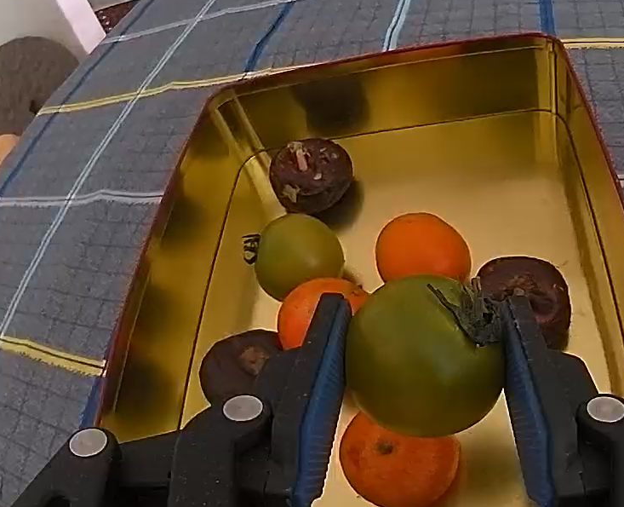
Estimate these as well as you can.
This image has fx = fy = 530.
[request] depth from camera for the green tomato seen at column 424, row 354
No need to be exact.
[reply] 4 in
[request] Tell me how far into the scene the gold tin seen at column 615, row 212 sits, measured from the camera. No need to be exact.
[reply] 6 in
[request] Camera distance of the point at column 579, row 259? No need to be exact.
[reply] 8 in
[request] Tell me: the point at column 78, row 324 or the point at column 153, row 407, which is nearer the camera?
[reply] the point at column 153, row 407
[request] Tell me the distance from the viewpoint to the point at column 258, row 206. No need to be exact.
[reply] 11 in
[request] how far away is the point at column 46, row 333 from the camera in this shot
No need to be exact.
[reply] 11 in
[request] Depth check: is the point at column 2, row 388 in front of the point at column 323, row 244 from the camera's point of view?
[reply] no
